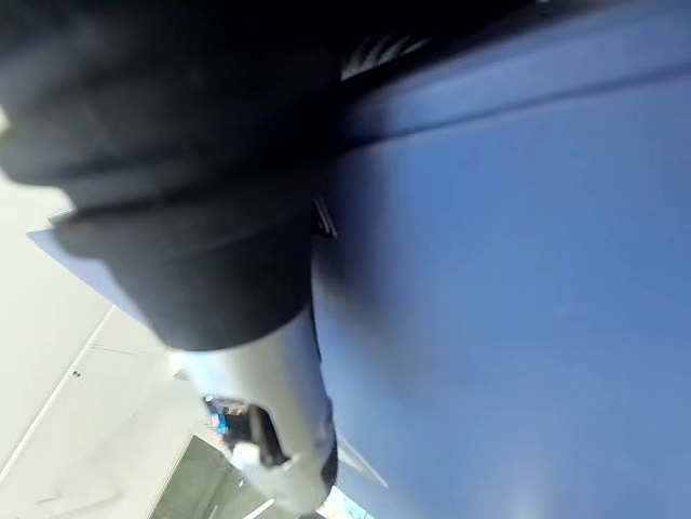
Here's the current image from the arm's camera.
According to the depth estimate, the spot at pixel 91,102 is 71 mm from the camera.
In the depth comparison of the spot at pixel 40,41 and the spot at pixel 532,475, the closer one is the spot at pixel 40,41.
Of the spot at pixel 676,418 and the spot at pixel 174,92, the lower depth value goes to the spot at pixel 174,92.
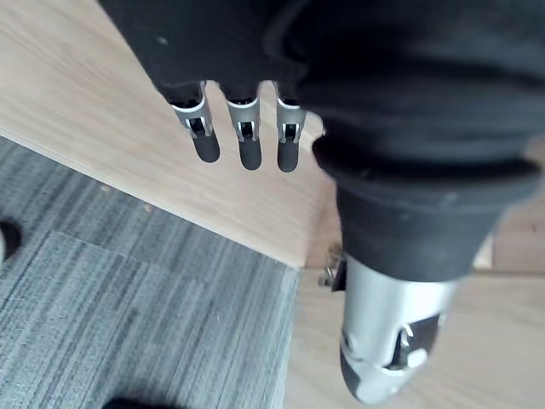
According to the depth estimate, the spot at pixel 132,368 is 510 mm from the camera.
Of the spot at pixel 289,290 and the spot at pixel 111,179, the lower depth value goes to the spot at pixel 111,179.
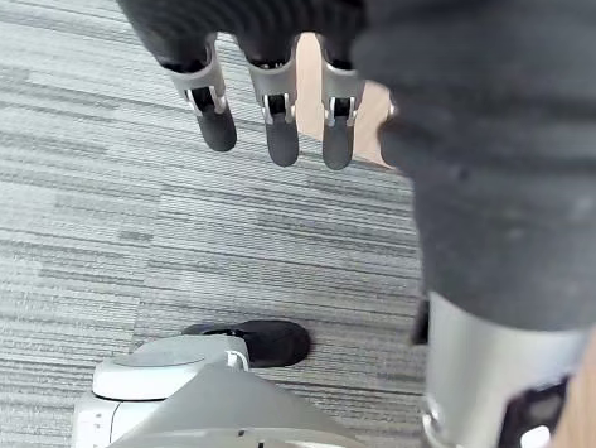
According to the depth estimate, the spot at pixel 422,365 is 614 mm from the camera.
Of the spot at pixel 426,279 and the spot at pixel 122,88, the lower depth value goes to the spot at pixel 426,279.
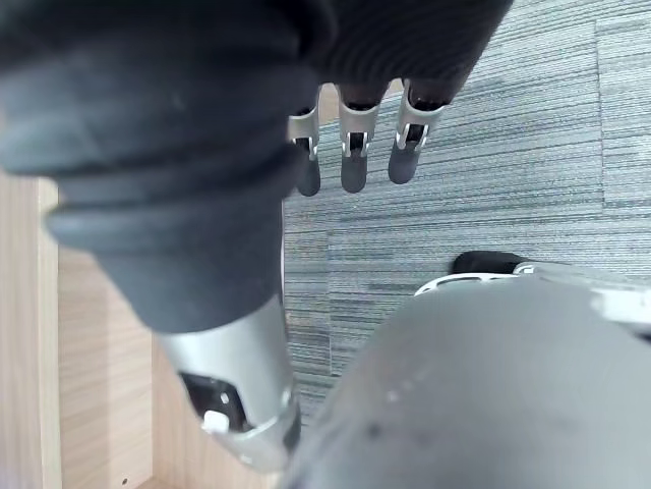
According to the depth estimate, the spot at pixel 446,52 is 71 mm from the camera.
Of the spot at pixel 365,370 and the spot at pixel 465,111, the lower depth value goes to the spot at pixel 365,370.
